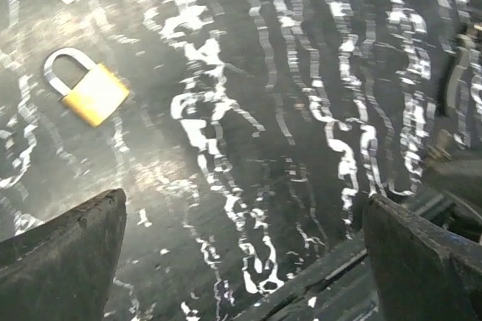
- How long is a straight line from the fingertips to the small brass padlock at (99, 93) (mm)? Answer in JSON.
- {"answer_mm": 210}
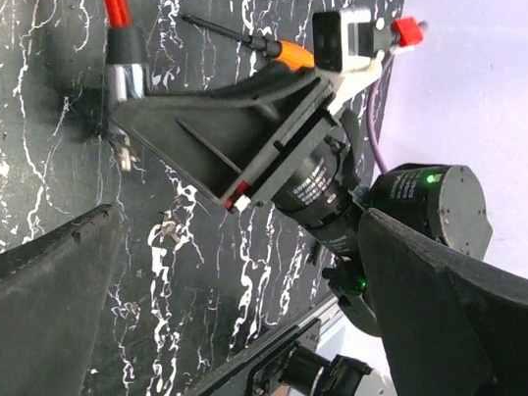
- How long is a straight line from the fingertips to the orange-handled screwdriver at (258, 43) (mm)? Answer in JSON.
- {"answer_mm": 297}
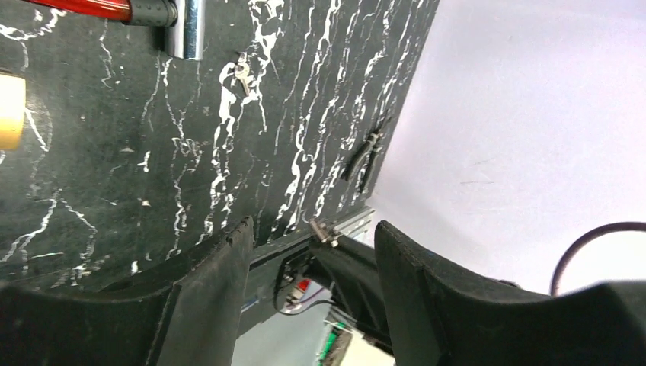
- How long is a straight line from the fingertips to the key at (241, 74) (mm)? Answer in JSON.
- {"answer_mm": 185}
